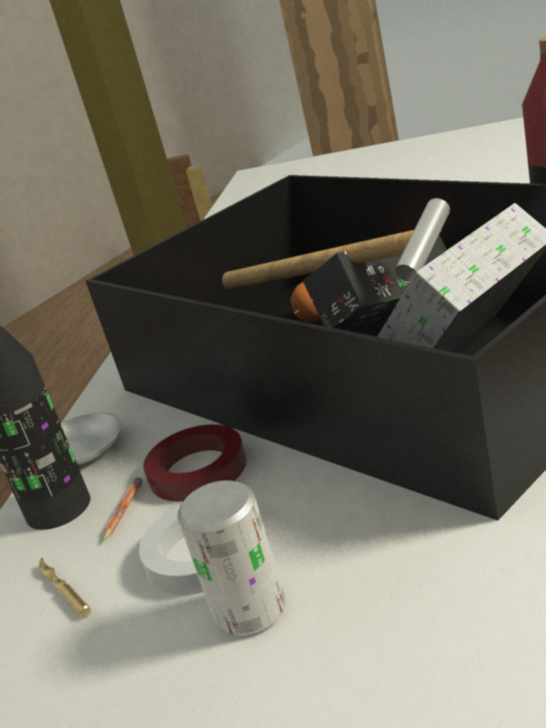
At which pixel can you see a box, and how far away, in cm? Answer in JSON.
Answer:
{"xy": [467, 283], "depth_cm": 93.1}

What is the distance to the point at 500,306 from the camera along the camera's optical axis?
1.109 m

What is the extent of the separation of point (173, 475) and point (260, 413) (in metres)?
0.124

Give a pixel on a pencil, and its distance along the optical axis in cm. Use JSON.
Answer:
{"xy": [122, 507], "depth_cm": 94.0}

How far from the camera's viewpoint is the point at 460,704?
24.76 inches

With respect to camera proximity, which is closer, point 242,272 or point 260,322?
point 260,322

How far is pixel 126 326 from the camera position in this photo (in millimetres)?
1117

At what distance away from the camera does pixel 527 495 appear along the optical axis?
0.815 metres

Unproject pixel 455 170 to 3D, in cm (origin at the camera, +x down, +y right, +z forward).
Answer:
(-38.9, 36.7, 173.5)

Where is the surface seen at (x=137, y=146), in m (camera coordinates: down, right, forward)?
(-0.604, -0.376, 2.395)

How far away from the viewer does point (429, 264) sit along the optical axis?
93.2cm

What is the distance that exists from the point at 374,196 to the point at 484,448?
0.583 meters

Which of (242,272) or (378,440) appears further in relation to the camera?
(242,272)

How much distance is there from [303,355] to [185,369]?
0.230m

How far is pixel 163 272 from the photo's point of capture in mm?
1213

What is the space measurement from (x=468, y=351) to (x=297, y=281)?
0.406 metres

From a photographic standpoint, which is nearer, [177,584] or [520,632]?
[520,632]

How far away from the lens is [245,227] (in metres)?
1.306

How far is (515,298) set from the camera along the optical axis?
1157 mm
